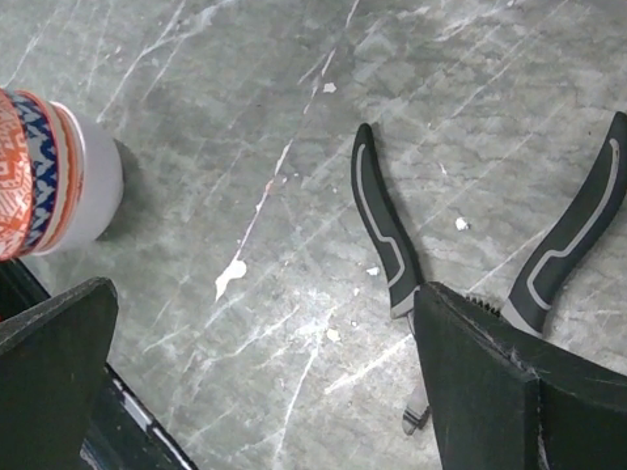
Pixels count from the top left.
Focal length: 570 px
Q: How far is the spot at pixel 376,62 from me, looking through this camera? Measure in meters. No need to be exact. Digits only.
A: 0.32
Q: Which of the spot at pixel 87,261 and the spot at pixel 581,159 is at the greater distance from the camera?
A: spot at pixel 87,261
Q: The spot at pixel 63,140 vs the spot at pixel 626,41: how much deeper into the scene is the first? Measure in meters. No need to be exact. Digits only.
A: 0.11
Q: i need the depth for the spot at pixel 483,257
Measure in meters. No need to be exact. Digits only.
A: 0.28
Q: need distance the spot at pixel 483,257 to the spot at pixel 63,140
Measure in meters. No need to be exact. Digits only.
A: 0.27
